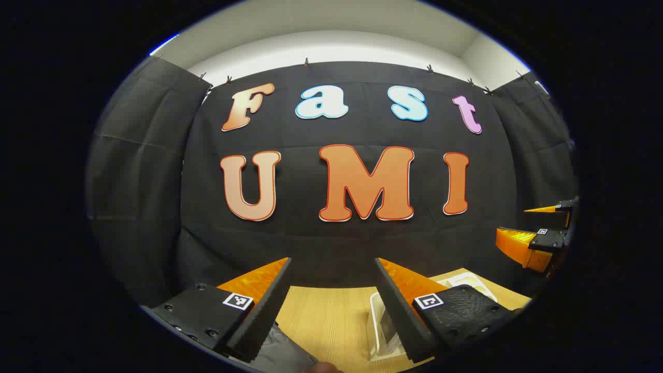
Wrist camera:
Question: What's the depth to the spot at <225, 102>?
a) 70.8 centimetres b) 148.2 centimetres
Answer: a)

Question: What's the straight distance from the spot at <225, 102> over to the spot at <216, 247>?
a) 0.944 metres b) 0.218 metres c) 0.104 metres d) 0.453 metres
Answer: a)

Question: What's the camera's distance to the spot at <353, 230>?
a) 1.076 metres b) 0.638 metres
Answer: b)

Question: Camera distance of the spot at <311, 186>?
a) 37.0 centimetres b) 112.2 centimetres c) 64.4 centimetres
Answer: c)

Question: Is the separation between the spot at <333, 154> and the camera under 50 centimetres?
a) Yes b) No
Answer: b)

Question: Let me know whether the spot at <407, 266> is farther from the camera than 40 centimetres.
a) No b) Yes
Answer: b)

